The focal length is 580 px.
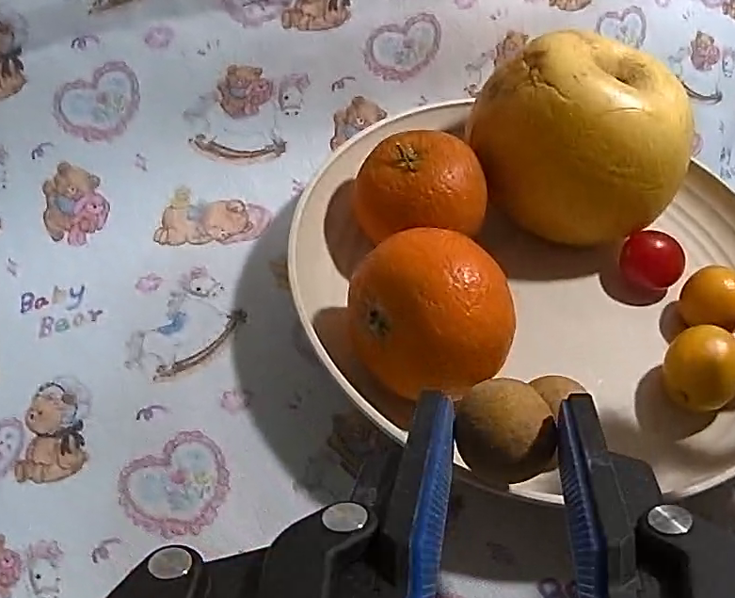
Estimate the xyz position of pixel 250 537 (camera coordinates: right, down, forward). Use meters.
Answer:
(-0.036, 0.067, 0.153)

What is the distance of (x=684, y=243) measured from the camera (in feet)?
0.741

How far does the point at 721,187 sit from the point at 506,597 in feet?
0.649

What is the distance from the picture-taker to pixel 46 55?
0.176 m

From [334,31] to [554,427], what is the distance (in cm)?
17.7

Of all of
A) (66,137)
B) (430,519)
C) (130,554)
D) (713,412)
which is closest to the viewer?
(430,519)

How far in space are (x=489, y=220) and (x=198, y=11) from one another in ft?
0.463

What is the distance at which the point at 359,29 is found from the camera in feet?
0.729

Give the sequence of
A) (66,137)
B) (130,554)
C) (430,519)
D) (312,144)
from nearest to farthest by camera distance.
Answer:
(430,519), (130,554), (66,137), (312,144)

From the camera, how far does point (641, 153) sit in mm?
177

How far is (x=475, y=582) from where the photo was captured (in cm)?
14.4

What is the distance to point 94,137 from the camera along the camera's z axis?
20.9 cm

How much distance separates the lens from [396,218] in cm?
19.4

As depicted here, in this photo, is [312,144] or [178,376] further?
[312,144]

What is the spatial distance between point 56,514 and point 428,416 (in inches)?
4.99

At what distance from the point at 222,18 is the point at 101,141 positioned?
68 mm

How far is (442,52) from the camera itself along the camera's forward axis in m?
0.245

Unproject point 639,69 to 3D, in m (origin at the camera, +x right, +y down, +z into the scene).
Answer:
(0.101, -0.088, 0.190)

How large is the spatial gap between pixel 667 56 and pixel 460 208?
19.6cm

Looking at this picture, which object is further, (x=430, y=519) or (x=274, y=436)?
(x=274, y=436)

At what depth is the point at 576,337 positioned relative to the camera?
194 millimetres

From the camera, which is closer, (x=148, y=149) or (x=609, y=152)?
(x=609, y=152)

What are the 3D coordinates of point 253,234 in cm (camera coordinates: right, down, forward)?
(-4.7, -2.5, 23.2)
